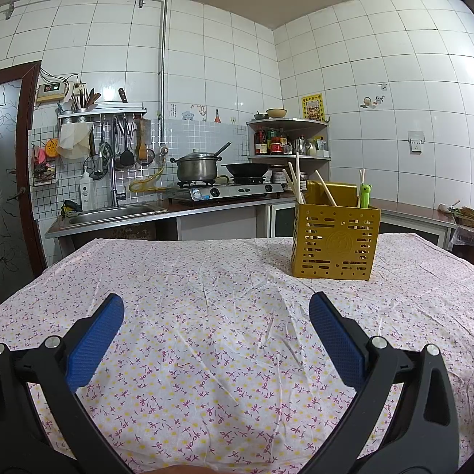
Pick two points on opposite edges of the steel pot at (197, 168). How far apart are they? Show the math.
True size ~ 17.6 cm
Opposite edges: (200, 151), (208, 180)
Size in pixels = sqrt((208 - 200)**2 + (180 - 151)**2) = 30 px
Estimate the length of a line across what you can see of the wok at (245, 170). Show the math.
True size ~ 27.4 cm
Opposite edges: (228, 170), (267, 170)
Size in pixels = 267 - 228 = 39 px
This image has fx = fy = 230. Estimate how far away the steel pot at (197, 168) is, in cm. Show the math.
Distance = focal length * true size / size in pixels = 230 * 17.6 / 30 = 134.9 cm
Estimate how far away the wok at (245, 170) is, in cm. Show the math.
Distance = focal length * true size / size in pixels = 230 * 27.4 / 39 = 161.6 cm
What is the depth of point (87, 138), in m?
1.091
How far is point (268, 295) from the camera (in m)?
0.324
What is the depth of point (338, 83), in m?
1.460
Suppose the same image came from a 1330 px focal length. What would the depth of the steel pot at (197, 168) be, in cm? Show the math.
Distance = focal length * true size / size in pixels = 1330 * 17.6 / 30 = 780.3 cm
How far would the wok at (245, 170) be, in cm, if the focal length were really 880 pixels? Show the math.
Distance = focal length * true size / size in pixels = 880 * 27.4 / 39 = 618.3 cm
